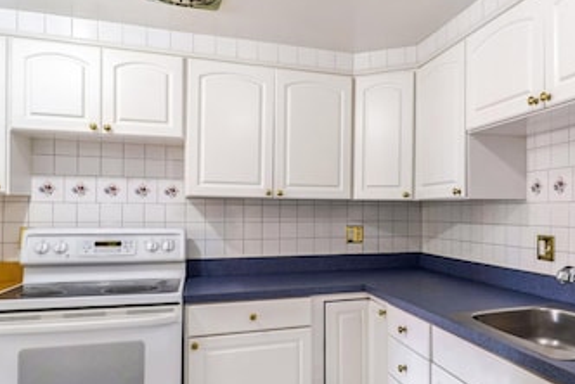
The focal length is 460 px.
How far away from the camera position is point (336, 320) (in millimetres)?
2289

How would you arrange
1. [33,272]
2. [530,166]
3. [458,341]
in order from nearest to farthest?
[458,341], [530,166], [33,272]

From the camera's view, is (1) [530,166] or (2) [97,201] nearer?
(1) [530,166]

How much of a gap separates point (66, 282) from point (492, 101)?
84.8 inches

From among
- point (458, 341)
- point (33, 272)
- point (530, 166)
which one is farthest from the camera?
point (33, 272)

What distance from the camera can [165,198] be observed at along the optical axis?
2.77 m

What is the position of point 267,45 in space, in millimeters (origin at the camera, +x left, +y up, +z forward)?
(74, 799, 2637)

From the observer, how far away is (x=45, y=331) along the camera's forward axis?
2079 millimetres

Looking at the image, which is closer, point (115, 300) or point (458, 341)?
point (458, 341)

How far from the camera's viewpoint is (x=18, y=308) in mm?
2084

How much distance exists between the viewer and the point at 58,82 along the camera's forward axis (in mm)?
2466

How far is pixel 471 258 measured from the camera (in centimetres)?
230

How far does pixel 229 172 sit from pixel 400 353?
4.17ft

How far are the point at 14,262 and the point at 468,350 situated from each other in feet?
7.54

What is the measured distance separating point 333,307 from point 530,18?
5.14 ft

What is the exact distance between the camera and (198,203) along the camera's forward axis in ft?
9.16

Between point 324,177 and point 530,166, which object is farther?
point 324,177

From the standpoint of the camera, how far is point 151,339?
2.13m

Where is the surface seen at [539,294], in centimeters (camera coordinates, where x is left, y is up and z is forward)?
(-108, -44, 177)

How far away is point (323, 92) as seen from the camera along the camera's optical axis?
8.58 ft

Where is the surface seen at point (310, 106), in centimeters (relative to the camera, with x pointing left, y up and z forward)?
(-16, 47, 260)

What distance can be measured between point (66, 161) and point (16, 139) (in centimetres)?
25

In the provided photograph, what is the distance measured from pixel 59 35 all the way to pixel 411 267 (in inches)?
88.8
